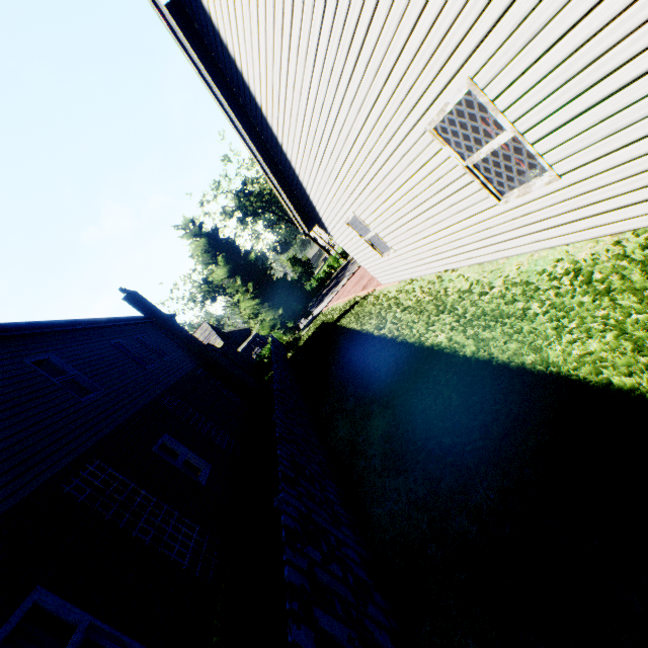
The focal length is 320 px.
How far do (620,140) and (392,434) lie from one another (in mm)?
4141

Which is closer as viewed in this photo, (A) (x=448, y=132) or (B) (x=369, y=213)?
(A) (x=448, y=132)

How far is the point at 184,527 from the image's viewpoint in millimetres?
6500

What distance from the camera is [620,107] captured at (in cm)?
288

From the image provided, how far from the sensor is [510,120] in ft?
12.0

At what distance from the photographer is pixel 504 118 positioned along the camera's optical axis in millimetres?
3656

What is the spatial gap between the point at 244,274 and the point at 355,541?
89.0ft

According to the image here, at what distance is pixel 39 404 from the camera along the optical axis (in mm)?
6594

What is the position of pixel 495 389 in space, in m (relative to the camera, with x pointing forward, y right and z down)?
(3.54, 1.88, 0.71)

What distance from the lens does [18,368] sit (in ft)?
23.2

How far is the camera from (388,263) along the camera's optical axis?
9.83 metres

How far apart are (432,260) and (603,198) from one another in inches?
161

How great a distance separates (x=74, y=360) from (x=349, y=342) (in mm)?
7578

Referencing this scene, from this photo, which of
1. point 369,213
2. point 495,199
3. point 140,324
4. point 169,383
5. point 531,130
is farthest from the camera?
point 140,324

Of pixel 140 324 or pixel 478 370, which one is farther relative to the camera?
pixel 140 324

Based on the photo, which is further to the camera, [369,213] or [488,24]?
[369,213]

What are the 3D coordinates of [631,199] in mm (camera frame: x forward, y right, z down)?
(3461, 3282, -1325)

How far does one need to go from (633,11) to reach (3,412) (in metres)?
9.53

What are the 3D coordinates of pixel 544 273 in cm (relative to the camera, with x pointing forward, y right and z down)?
(452, 307, -70)

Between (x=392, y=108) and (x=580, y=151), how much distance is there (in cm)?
249

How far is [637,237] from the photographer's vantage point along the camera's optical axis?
11.8 ft

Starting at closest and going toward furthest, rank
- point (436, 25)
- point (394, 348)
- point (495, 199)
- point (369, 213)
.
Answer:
point (436, 25)
point (495, 199)
point (394, 348)
point (369, 213)

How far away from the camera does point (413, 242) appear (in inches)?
299
